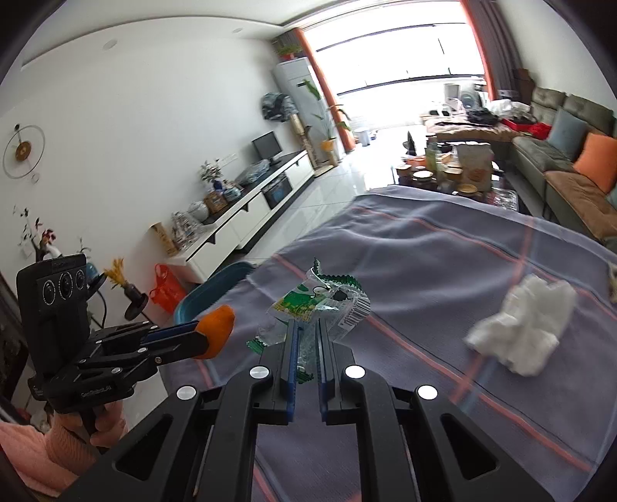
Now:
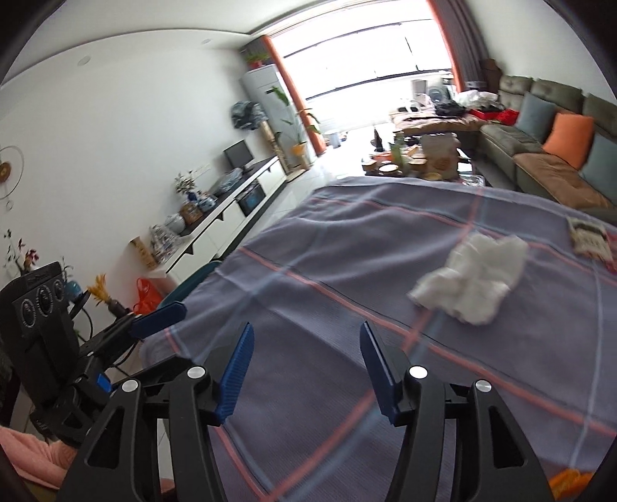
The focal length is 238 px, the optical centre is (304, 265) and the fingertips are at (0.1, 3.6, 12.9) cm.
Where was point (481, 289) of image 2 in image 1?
[532, 338]
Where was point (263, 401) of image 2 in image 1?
[303, 439]
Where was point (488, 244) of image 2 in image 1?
[541, 288]
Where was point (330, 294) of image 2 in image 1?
[381, 327]
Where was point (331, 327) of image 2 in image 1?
[381, 365]
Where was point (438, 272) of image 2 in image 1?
[496, 318]
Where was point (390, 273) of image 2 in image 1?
[445, 310]
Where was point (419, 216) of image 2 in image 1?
[473, 245]
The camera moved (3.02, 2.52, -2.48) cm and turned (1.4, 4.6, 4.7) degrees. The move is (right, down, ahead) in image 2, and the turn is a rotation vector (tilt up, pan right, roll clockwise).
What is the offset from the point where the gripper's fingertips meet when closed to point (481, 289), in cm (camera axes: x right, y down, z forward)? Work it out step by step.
Match in image 1: (532, 338)
Lens distortion: too large to triangulate
Depth ≈ 14.2 cm
Right of the camera ≈ 13.4 cm
Down from the camera ≈ 1.8 cm
Offset = (right, down, depth) - fingertips = (13.4, 1.8, 14.2) - (0.1, 3.6, 12.9) = (13.3, -1.8, 1.3) cm
If I closed now, would that point be between the fingertips? no
